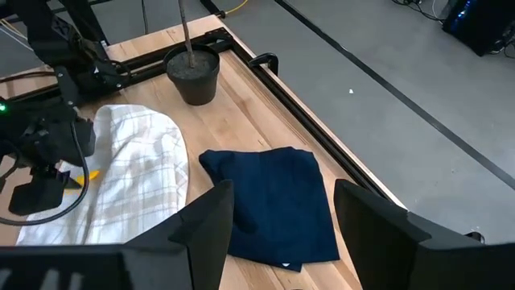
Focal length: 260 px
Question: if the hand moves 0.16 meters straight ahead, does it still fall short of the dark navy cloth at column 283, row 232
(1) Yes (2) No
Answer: (1)

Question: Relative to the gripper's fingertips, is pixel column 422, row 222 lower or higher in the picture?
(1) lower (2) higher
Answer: (1)

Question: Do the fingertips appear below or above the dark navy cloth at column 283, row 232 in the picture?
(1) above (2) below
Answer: (1)

